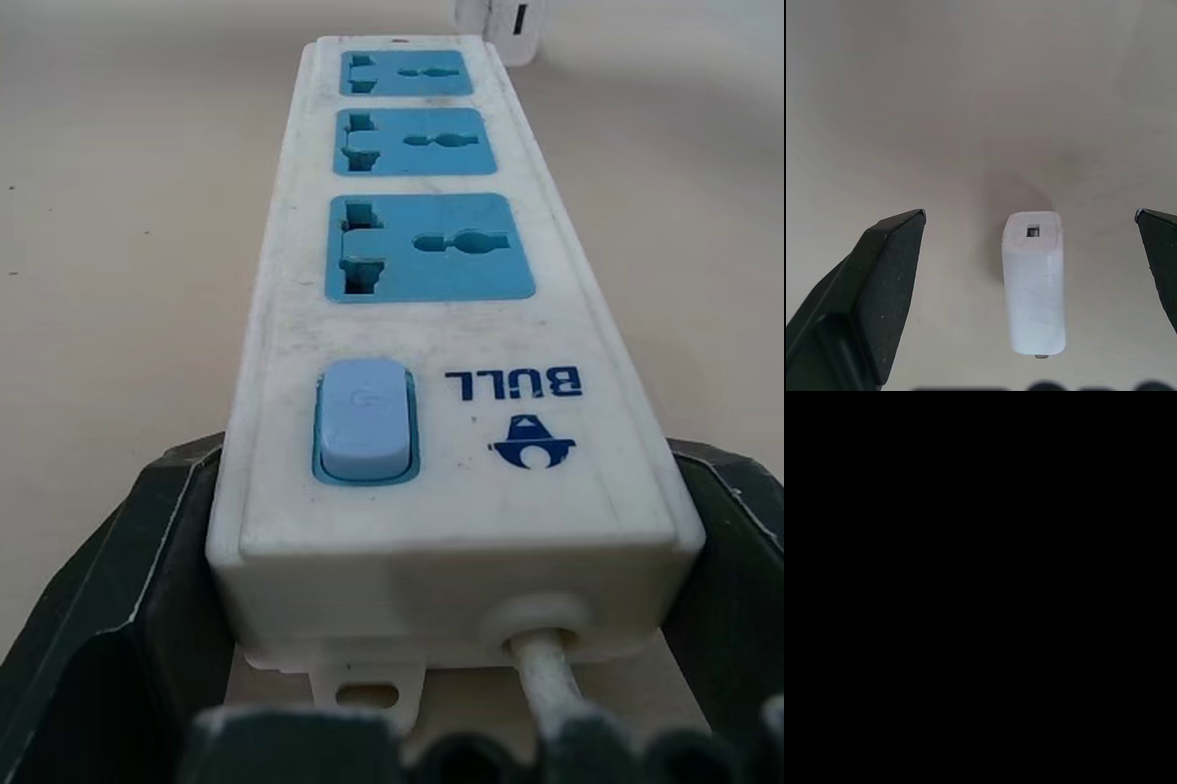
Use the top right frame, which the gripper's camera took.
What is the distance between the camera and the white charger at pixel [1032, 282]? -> The camera is 12.8 cm from the white charger at pixel [1032, 282].
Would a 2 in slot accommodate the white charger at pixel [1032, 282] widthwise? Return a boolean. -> true
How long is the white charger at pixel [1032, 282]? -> around 6.2 cm
